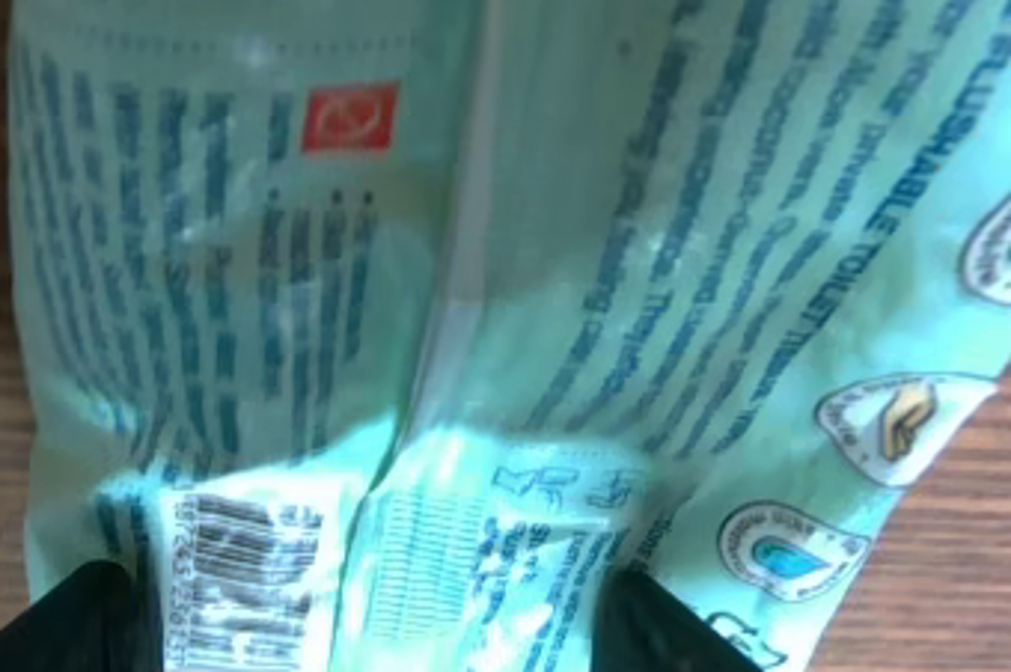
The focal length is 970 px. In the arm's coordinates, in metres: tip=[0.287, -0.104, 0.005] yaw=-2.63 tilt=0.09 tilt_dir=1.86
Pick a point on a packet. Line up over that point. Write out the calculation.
Packet: pixel (596, 78)
Going straight down, the gripper lands at: (358, 595)
Gap right in the picture ≈ 0.016 m
Gap up in the picture ≈ 0.054 m
Picture right, in the arm's axes = (cos(yaw), sin(yaw)) = (cos(-2.63), sin(-2.63)) = (-0.872, -0.490)
Picture up, in the arm's axes = (-sin(yaw), cos(yaw)) = (0.490, -0.872)
Move = gap right × picture right + gap up × picture up = 0.016 × (-0.872, -0.490) + 0.054 × (0.490, -0.872) = (0.013, -0.055) m
New position = tip + move = (0.287, -0.104) + (0.013, -0.055) = (0.300, -0.159) m
Length of the move = √(0.013² + (-0.055)²) = 0.057 m
Lined up to begin with (within 0.02 m)? 0.057 ≥ 0.02, so no
